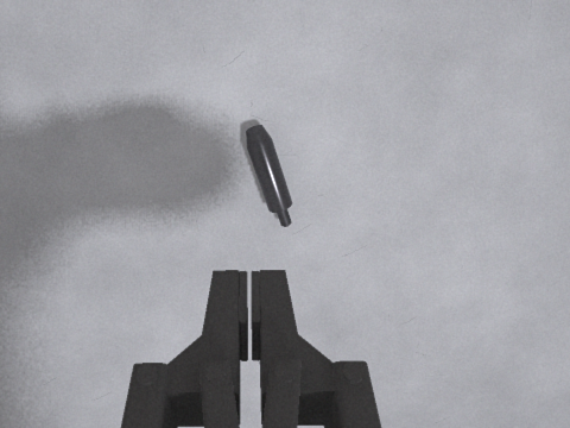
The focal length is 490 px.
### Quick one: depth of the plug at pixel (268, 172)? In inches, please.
8.7

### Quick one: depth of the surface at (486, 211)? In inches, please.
10.1

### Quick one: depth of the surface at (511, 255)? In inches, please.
10.7

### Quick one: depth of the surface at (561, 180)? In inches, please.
10.0

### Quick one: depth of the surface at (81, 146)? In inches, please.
8.5

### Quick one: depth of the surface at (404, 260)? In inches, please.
10.5

